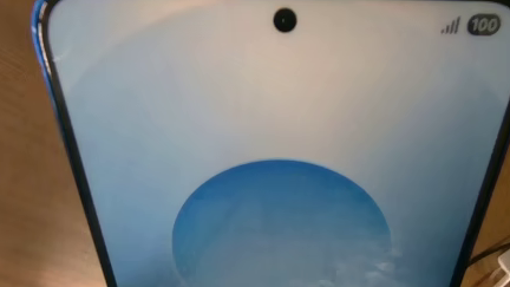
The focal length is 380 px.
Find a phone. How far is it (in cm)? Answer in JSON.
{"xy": [287, 110], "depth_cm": 6.3}
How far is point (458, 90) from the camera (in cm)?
6.2
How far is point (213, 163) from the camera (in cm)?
6.8
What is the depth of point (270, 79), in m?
0.061
